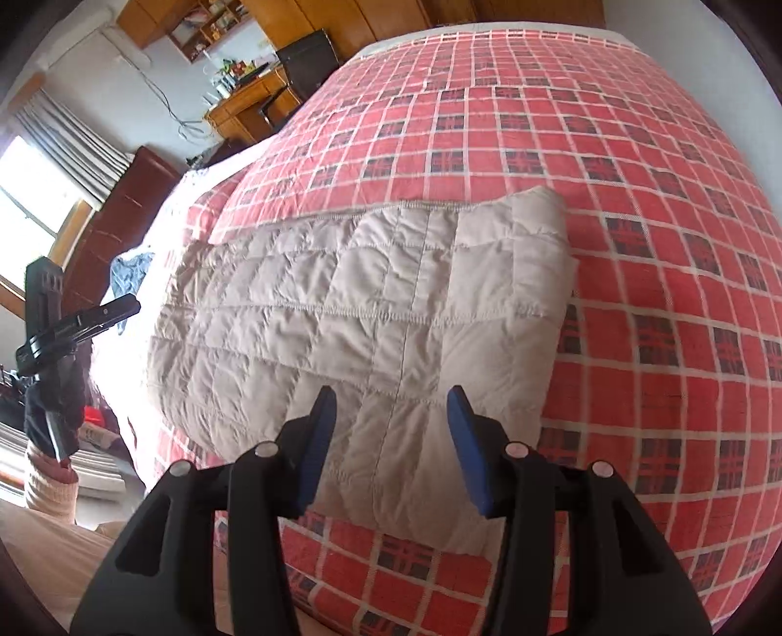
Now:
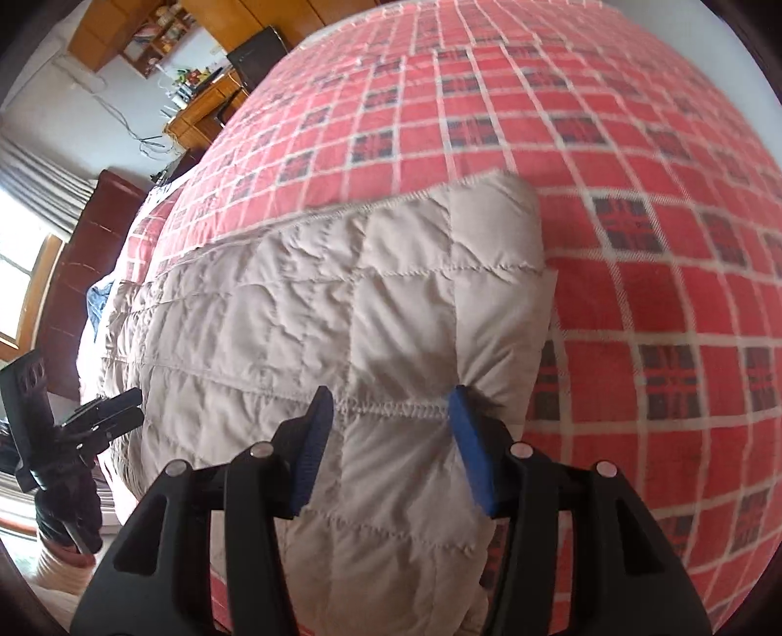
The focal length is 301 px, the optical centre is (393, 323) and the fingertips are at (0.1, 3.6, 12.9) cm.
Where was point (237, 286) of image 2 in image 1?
[347, 248]
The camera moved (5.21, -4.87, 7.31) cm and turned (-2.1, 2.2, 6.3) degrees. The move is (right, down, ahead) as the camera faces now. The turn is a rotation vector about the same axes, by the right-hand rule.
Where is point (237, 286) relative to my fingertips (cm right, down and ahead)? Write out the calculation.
Same point in image 1: (347, 248)
Lens distortion: too large to triangulate
Estimated depth ≈ 20.1 cm
Right of the camera ≈ -11.6 cm
Down from the camera ≈ -2.8 cm
Offset = (right, down, depth) - fingertips = (-11.6, -2.8, 20.1) - (0.1, 3.6, 12.9) = (-11.7, -6.4, 7.2) cm
Between the fingers? no
